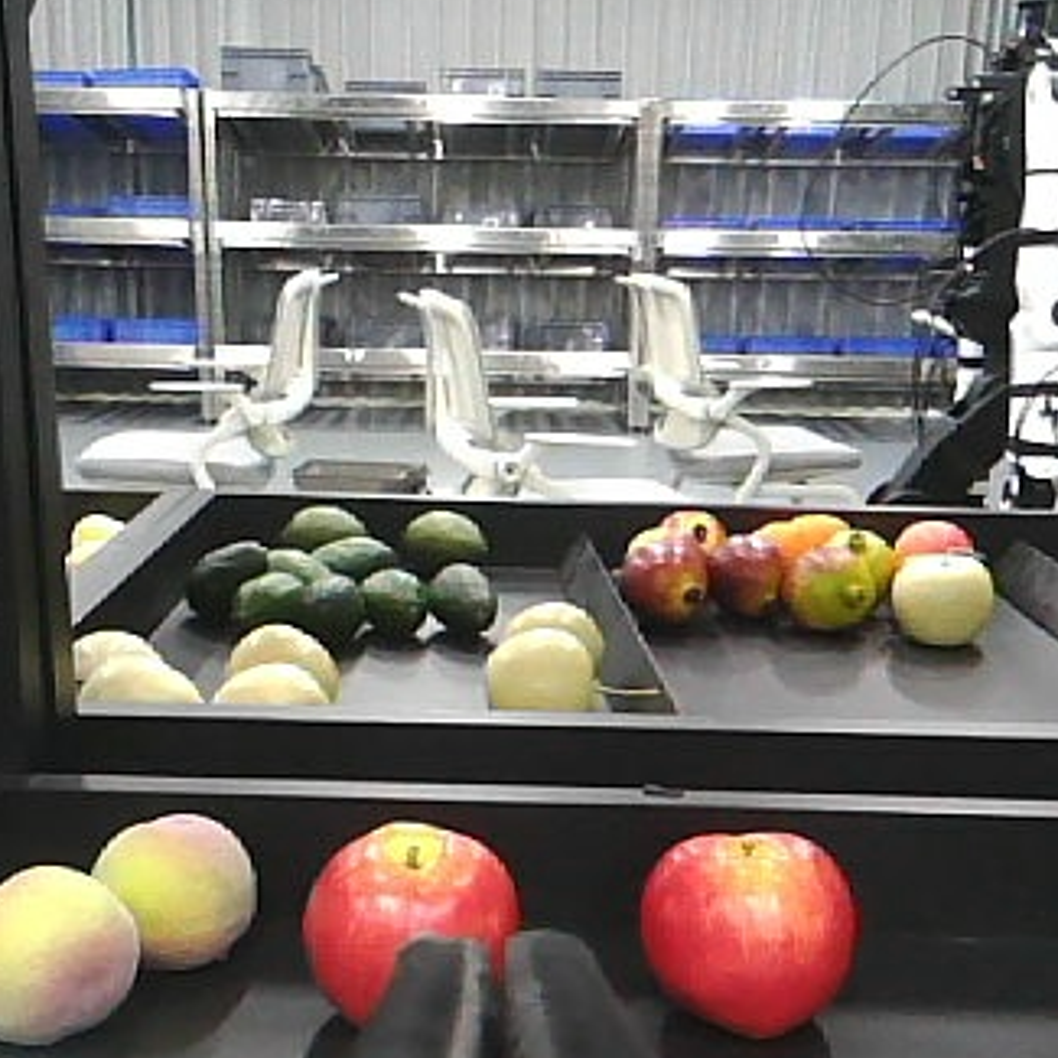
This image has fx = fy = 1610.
**From the gripper camera's point of view, where exactly is the bright pink-red apple? Please answer with x, y, z in cm using the axes x forward, y left, z up.**
[70.2, -11.2, -11.4]

